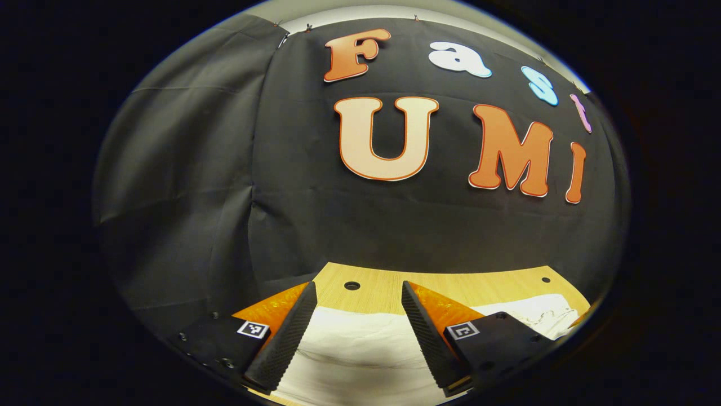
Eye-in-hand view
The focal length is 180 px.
**The spot at column 501, row 151: more than 1000 millimetres from the lens or not? (yes/no)**
No

**How far back from the lens is the black booth wall at column 394, row 225? A rough figure will do. Don't use digits.**
Six hundred forty-eight millimetres

**Straight-line distance, the black booth wall at column 394, row 225 to the spot at column 401, row 172? A rough figure will do. Don't use digits.**
Two hundred eighteen millimetres

**From this vantage point, how far off is the spot at column 408, row 248? A rough figure will do. Don't use digits.**
Six hundred fifty-five millimetres

**camera to the spot at column 489, row 167 distance pls
A rough figure will do. Don't use digits.**
Four hundred ninety-three millimetres

